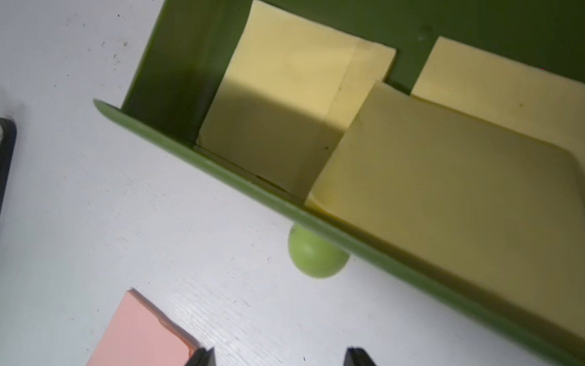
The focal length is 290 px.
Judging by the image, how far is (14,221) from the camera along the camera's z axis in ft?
0.853

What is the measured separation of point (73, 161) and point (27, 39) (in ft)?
0.510

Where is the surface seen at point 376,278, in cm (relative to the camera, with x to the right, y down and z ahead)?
(5.6, 6.0, 19.6)

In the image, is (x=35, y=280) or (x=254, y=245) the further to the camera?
(x=35, y=280)

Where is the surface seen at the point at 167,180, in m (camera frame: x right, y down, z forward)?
(-0.106, -0.002, 0.236)

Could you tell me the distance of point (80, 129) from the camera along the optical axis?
10.36 inches

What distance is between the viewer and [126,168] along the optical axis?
246mm

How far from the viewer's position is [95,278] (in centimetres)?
23.2

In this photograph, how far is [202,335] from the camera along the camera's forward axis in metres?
0.208

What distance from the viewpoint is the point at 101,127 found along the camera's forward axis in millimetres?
259

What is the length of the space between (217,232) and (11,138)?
24.7 cm

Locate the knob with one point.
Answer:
(318,258)

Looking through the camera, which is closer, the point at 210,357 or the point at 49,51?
the point at 210,357

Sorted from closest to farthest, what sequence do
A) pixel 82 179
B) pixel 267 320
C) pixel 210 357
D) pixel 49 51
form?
1. pixel 210 357
2. pixel 267 320
3. pixel 82 179
4. pixel 49 51

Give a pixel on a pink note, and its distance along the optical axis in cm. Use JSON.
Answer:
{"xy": [135, 353], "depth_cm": 21.4}

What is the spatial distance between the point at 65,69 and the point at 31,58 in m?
0.052

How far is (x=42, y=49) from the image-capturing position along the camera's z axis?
0.960 feet

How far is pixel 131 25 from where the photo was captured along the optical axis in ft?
0.898

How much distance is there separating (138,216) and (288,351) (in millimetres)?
158
